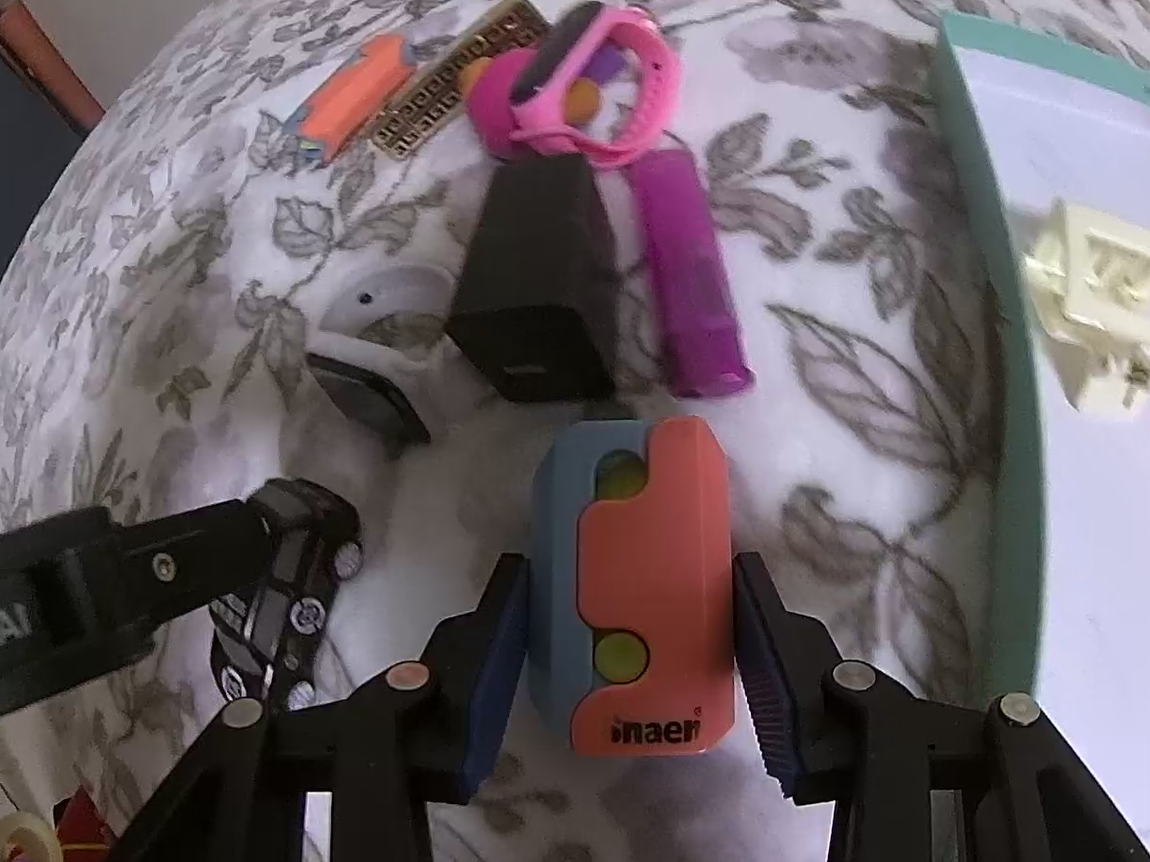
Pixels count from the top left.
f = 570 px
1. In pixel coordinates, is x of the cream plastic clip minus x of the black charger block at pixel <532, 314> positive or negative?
positive
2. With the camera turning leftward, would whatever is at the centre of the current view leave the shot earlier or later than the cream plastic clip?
later
